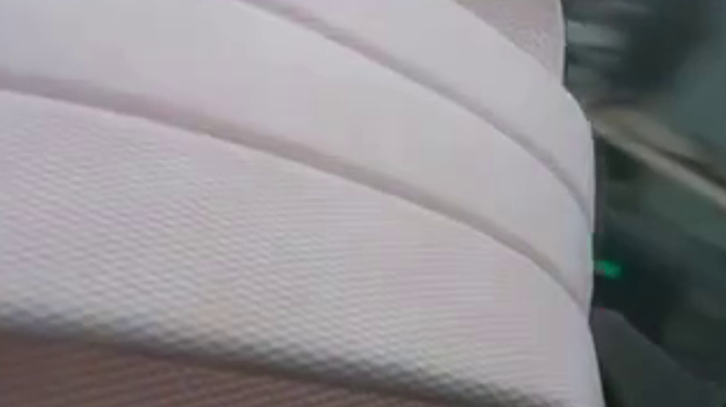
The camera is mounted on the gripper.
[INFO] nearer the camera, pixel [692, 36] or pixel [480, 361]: pixel [480, 361]
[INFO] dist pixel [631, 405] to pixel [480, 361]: 0.6 inches
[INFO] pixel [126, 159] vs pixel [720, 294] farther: pixel [720, 294]
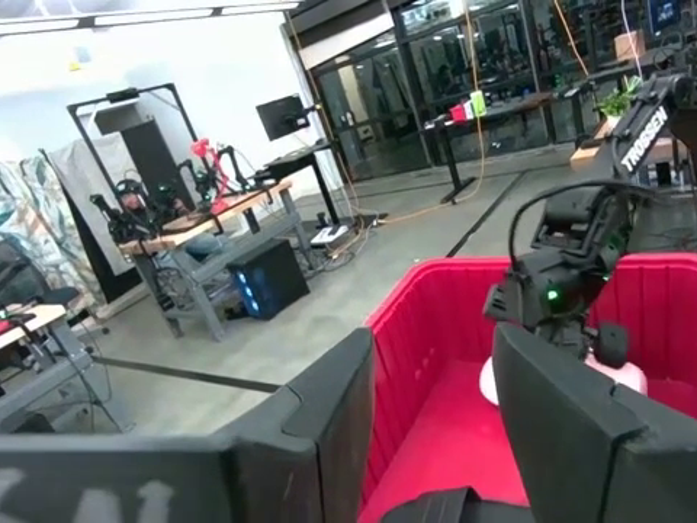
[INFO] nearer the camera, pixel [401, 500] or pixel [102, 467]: pixel [102, 467]
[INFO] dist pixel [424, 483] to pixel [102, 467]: 27.0 inches
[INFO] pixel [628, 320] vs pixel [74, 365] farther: pixel [74, 365]
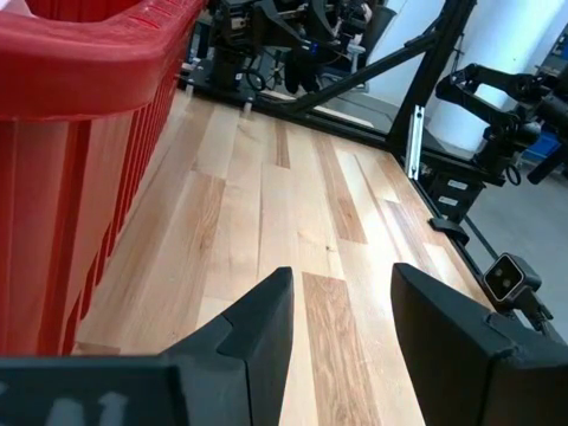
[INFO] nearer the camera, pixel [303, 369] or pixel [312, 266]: pixel [303, 369]
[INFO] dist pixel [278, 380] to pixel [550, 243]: 153.7 inches
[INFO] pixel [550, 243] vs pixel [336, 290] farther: pixel [550, 243]
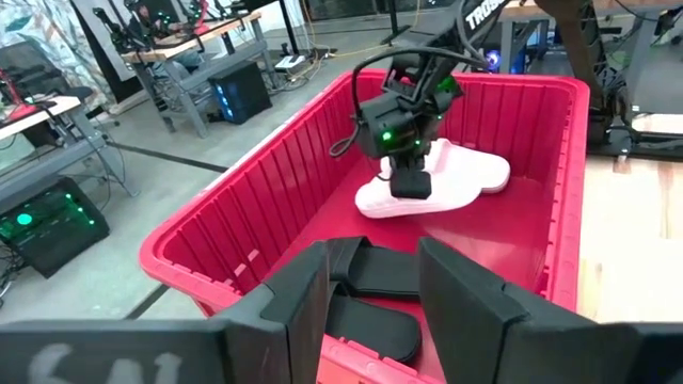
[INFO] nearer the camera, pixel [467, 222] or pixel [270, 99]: pixel [467, 222]
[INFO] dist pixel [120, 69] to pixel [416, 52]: 233.7 inches
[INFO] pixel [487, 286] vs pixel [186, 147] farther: pixel [186, 147]
